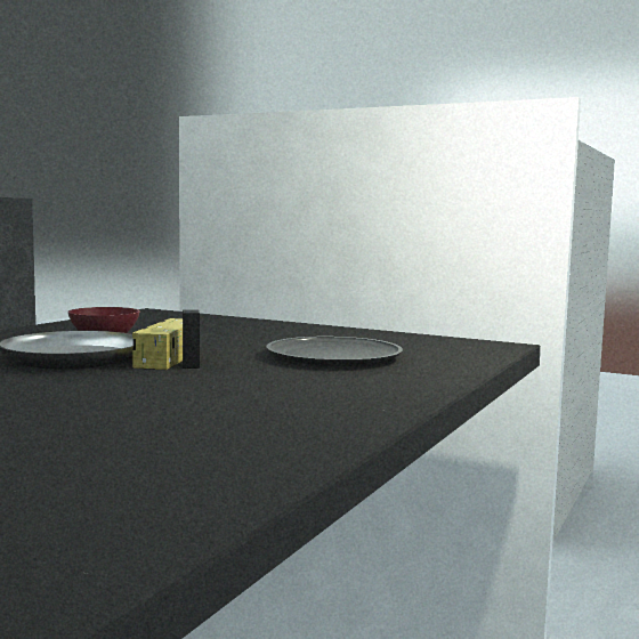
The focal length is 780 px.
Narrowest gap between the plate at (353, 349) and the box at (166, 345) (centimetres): 8
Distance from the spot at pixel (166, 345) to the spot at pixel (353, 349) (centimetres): 24
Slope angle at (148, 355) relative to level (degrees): 90
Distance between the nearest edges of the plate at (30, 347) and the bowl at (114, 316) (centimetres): 2
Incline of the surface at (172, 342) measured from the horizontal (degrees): 90
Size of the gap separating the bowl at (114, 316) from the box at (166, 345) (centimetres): 7
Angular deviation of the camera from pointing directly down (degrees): 82
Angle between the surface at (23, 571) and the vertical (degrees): 90
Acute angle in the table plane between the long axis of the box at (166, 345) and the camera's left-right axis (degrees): 81
